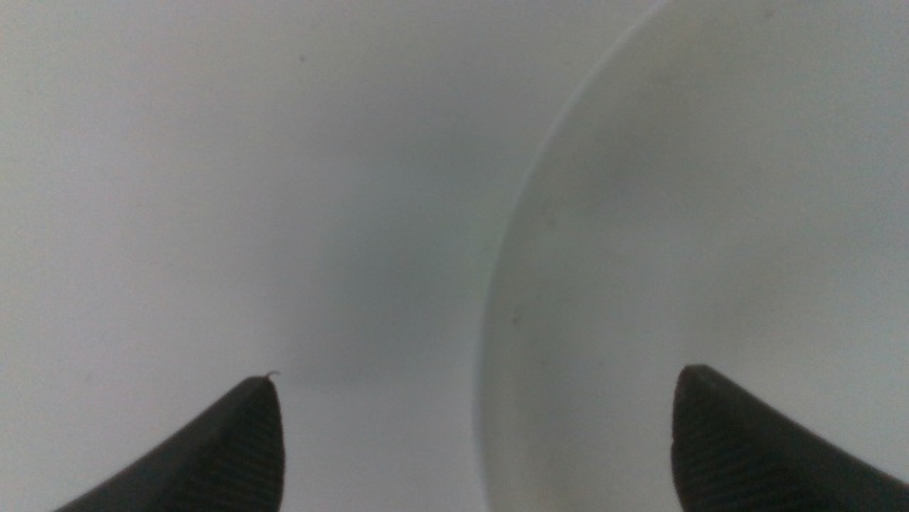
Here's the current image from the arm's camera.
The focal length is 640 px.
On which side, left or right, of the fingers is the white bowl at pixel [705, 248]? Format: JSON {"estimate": "right"}
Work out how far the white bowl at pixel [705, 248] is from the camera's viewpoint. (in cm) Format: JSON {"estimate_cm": 14.7}
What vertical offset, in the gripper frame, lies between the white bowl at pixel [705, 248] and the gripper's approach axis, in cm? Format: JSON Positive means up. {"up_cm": 1.8}
